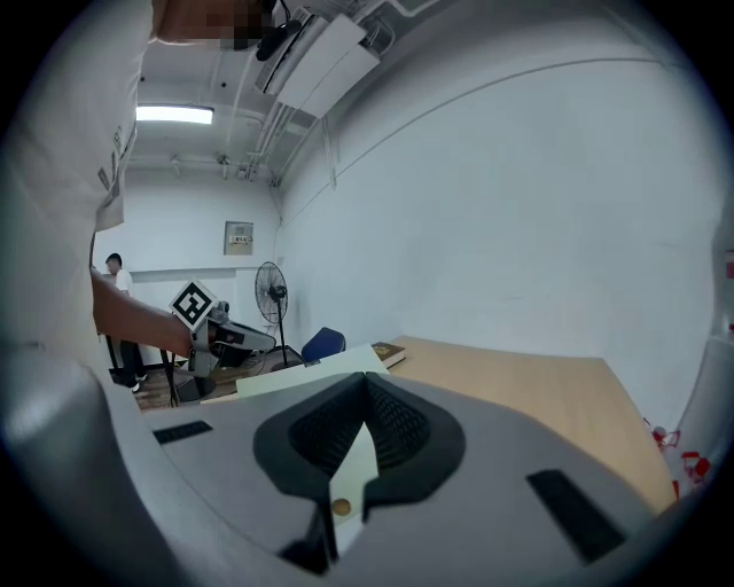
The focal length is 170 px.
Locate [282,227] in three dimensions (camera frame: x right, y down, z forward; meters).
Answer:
(-1.475, -1.062, 2.729)

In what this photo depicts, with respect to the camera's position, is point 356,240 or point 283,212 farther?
point 283,212

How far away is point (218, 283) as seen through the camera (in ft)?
7.243

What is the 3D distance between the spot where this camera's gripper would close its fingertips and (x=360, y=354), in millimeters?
323

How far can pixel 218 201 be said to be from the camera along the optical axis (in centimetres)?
212.4

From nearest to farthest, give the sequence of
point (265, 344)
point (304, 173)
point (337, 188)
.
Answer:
1. point (265, 344)
2. point (337, 188)
3. point (304, 173)

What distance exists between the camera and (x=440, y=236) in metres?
0.828

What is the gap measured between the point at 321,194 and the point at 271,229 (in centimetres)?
160.5

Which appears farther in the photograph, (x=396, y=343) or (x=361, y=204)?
(x=361, y=204)

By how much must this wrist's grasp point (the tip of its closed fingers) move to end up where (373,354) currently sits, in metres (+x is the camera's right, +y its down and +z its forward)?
(0.020, 0.113, 0.315)

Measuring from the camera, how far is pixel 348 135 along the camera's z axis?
1.357m

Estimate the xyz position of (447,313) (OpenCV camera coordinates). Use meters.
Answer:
(0.402, 0.124, 0.825)

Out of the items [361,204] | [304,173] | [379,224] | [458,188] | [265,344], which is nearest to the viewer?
[265,344]

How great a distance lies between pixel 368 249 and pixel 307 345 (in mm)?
785

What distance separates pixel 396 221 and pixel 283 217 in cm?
242.8

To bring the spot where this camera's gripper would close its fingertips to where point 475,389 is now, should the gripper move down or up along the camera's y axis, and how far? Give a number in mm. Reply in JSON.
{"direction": "down", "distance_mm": 241}

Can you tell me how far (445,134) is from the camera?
72.4 centimetres

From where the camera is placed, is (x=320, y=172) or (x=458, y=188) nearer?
(x=458, y=188)

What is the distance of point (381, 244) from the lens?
113.1 centimetres

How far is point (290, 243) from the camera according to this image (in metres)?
2.435

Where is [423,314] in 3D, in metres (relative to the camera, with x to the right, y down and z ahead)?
(0.308, 0.143, 0.929)

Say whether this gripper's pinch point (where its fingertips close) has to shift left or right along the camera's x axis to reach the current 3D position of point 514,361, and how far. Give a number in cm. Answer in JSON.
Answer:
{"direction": "right", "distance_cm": 56.3}

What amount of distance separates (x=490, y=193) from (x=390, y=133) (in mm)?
873

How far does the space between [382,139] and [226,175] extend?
283.9 centimetres

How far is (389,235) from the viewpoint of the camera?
107.8 centimetres

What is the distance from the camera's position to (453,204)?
2.501ft

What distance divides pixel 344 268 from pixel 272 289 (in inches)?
45.69
